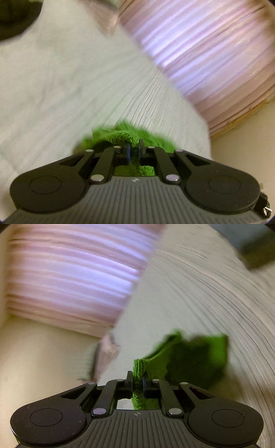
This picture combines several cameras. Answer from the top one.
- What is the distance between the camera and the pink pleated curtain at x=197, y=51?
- It's roughly 135 cm from the lens.
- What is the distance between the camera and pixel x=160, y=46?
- It's roughly 147 cm from the lens.
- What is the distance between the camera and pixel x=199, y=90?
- It's roughly 159 cm from the lens.
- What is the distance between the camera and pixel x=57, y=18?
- It's roughly 36 cm from the lens.
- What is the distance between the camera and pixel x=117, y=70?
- It's roughly 59 cm from the lens.
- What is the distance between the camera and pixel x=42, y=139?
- It's roughly 22 cm from the lens.
